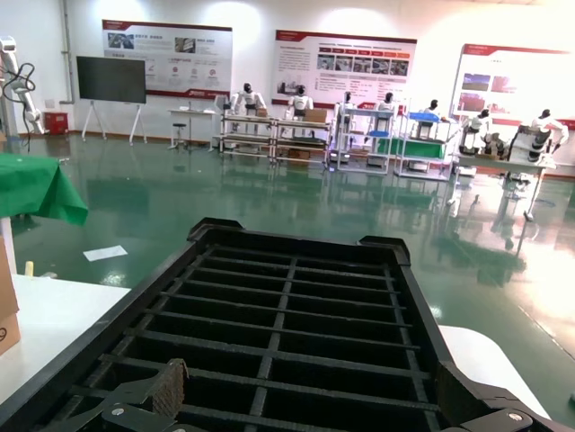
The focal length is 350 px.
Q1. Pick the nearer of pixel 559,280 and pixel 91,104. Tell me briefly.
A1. That's pixel 559,280.

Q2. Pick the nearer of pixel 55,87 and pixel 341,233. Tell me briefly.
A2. That's pixel 341,233.

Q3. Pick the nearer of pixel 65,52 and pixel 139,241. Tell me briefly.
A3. That's pixel 139,241.

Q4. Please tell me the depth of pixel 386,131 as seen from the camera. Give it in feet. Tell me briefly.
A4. Approximately 19.6 ft.

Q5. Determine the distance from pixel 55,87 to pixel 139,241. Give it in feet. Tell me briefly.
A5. I'd say 18.4 ft.

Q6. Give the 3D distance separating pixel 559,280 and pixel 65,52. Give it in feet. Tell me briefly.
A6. ~26.7 ft

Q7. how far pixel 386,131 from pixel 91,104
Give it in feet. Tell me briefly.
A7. It's about 18.0 ft.

